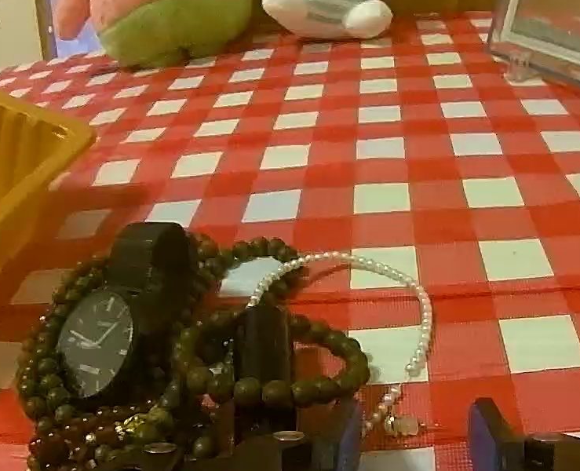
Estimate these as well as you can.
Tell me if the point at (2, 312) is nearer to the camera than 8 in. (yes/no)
no
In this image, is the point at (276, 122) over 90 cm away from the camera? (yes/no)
no
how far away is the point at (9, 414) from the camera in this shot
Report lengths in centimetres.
20.1 cm
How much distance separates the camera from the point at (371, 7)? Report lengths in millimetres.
492 mm
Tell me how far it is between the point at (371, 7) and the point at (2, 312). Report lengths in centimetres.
39.3 cm
